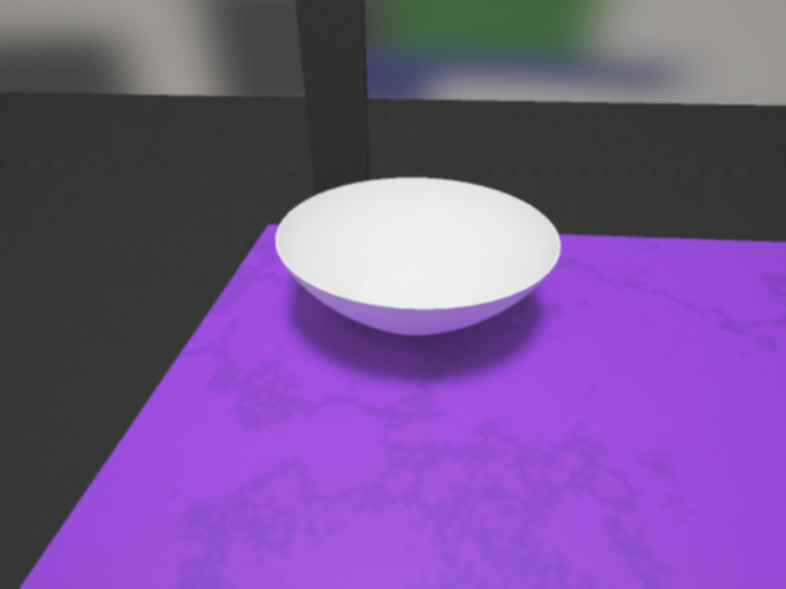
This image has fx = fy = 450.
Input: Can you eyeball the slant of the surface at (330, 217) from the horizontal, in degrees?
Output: 55
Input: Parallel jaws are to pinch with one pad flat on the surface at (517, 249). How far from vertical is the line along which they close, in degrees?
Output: 50
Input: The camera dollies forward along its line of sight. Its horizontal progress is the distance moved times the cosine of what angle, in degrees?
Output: 35
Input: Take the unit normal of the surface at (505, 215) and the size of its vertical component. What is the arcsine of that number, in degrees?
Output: 31
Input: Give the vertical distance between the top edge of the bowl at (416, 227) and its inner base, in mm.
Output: 77
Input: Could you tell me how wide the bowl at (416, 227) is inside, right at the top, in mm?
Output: 241
